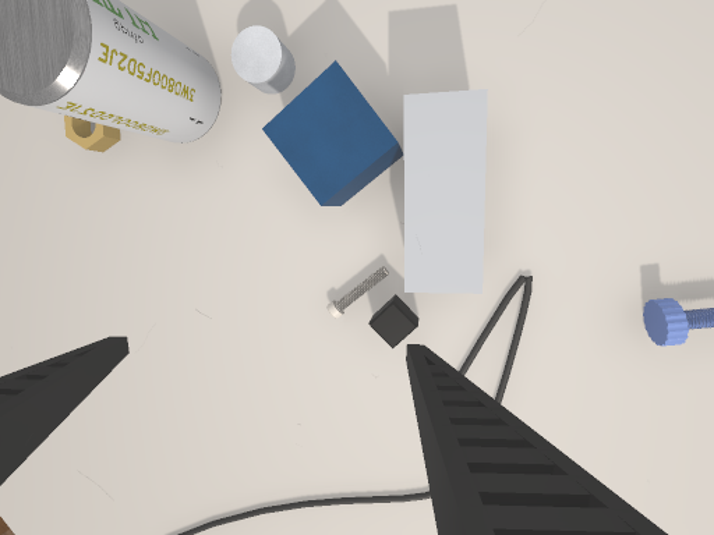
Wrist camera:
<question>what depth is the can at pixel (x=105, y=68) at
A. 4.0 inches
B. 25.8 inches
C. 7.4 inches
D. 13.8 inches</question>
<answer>C</answer>
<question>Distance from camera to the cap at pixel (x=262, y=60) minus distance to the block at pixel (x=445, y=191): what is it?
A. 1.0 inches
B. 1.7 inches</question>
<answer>B</answer>
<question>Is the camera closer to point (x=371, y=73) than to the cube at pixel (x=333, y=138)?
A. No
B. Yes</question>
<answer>A</answer>
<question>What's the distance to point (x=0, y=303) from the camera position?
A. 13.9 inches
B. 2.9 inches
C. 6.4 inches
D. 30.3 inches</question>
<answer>A</answer>
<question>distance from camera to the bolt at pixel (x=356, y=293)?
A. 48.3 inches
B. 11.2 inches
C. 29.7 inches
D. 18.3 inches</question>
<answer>B</answer>
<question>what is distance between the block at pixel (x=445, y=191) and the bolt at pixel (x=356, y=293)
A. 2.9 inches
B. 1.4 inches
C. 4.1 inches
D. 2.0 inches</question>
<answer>C</answer>
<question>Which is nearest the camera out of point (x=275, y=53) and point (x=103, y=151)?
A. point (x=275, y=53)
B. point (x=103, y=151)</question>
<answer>A</answer>
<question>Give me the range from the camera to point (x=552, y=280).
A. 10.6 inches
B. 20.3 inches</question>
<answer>A</answer>
